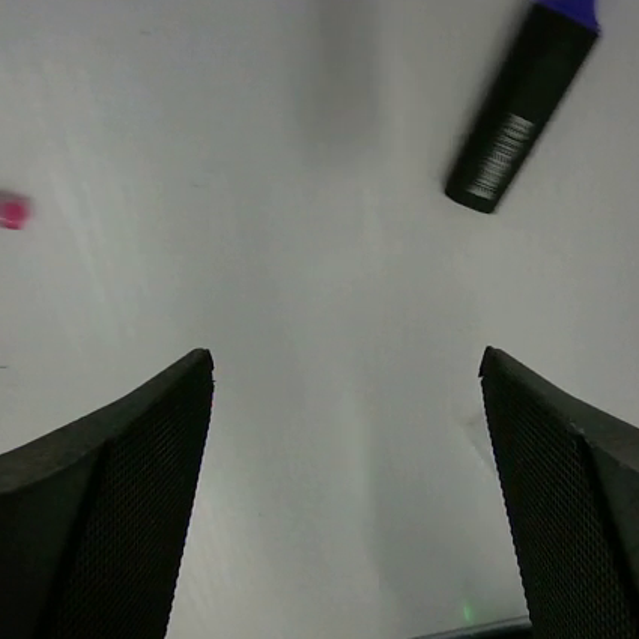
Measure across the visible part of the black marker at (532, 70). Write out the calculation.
True span ≈ 2.4 cm
Edge pixels: (506, 57), (568, 88)
Apparent span = sqrt((568 - 506)^2 + (88 - 57)^2) = 69 px
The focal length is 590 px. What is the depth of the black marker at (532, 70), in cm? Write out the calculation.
Distance = focal length * true span / apparent span = 590 * 2.4 / 69 = 20.5 cm
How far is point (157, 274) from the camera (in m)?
0.233
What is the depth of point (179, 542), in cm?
11.9
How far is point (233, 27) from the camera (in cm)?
19.5
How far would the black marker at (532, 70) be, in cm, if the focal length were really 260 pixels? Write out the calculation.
Distance = focal length * true span / apparent span = 260 * 2.4 / 69 = 9.0 cm
